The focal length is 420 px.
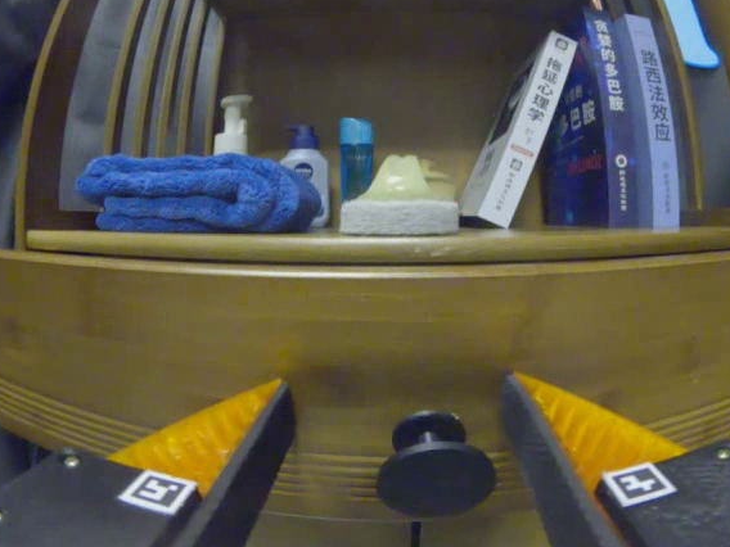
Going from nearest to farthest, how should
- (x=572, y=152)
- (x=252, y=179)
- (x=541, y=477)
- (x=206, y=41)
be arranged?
(x=541, y=477) < (x=252, y=179) < (x=572, y=152) < (x=206, y=41)

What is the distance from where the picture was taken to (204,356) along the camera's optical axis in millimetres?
164

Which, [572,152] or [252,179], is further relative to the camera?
[572,152]

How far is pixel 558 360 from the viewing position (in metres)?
0.156

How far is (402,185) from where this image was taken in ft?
0.818

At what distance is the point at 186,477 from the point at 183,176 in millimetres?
239

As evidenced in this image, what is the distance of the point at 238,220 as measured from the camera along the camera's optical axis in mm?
277

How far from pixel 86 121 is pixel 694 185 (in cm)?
54.8

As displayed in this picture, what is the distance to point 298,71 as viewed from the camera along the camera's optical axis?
1.786ft

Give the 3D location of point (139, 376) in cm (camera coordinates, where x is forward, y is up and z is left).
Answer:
(16.8, -5.7, 10.3)

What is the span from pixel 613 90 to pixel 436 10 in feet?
1.106

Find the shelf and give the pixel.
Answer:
[392, 242]

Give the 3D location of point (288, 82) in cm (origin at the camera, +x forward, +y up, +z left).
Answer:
(54.7, 31.3, 11.7)

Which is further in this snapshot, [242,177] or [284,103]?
[284,103]

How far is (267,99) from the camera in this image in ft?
1.810

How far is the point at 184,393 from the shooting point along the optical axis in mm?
167

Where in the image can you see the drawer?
[392,338]

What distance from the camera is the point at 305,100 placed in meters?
0.551

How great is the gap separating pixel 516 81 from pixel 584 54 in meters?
0.129
